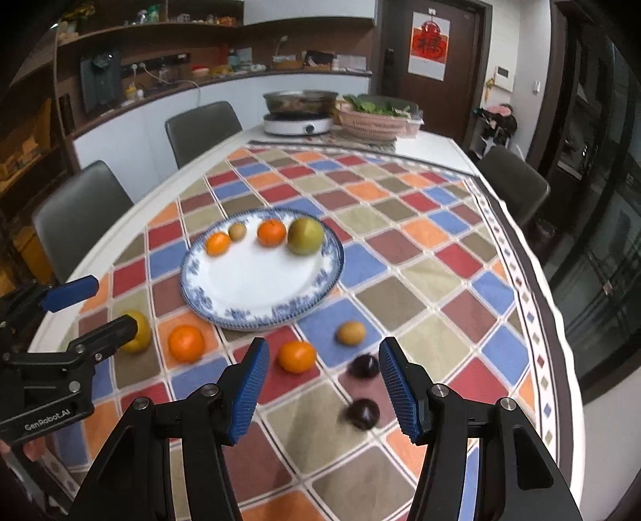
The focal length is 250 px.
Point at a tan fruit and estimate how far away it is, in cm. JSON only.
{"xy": [349, 332], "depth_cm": 23.3}
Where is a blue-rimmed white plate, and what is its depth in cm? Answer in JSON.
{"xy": [257, 281], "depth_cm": 29.4}
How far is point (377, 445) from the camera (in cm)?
17.5
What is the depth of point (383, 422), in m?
0.190
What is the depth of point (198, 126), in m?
0.736
